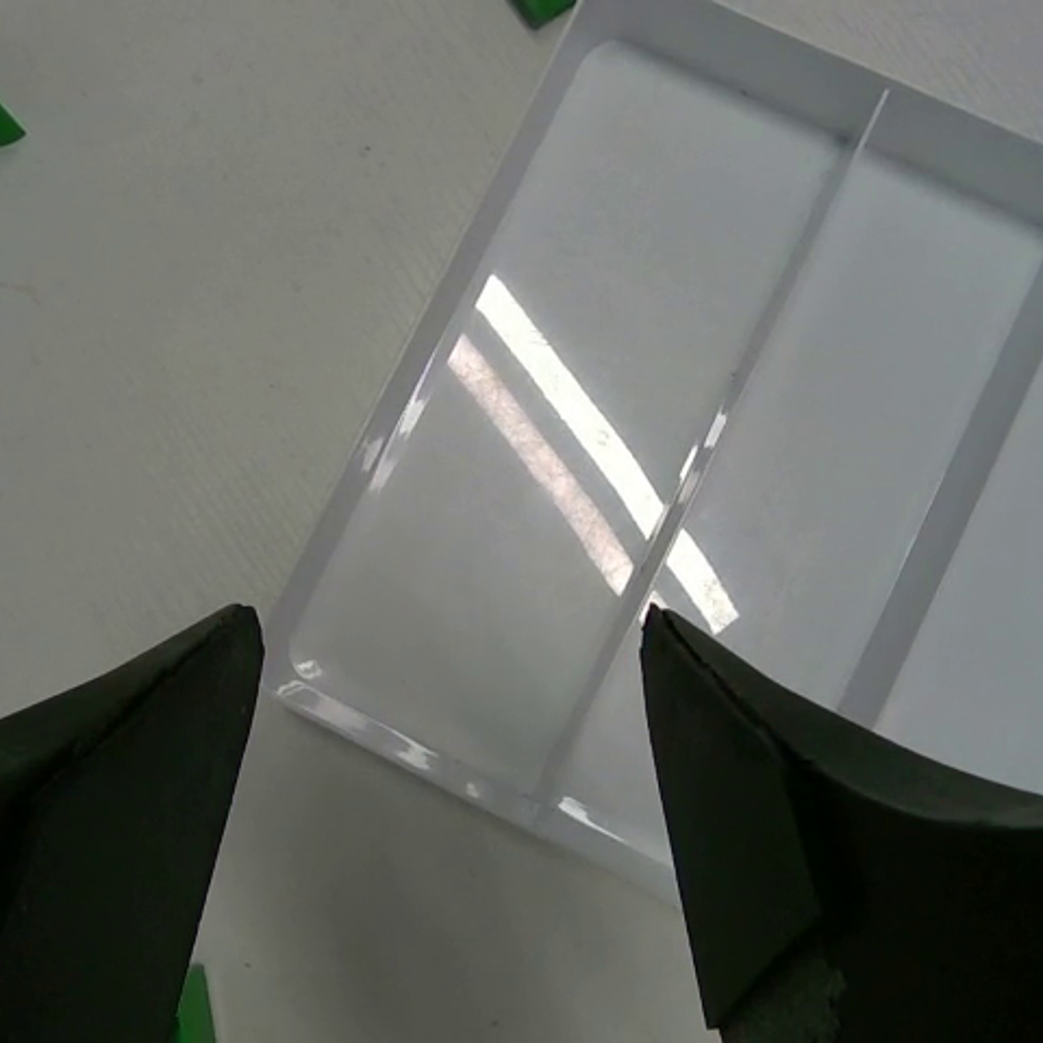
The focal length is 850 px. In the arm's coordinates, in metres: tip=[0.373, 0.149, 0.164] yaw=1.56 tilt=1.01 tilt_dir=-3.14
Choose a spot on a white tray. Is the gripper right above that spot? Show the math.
White tray: at (796, 357)
Going straight down, the gripper lands at: (476, 633)
Offset right in the picture ≈ 0.112 m
Offset up in the picture ≈ 0.097 m
Picture right, in the arm's axes = (cos(yaw), sin(yaw)) = (cos(1.56), sin(1.56)) = (0.011, 1.000)
Picture up, in the arm's axes = (-sin(yaw), cos(yaw)) = (-1.000, 0.011)
Move = offset right × picture right + offset up × picture up = 0.112 × (0.011, 1.000) + 0.097 × (-1.000, 0.011) = (-0.096, 0.113) m
Goal = tip + move = (0.373, 0.149) + (-0.096, 0.113) = (0.277, 0.262) m
Length of the move = √((-0.096)² + 0.113²) = 0.148 m
Lined up (within 0.02 m)? 0.148 ≥ 0.02, so no
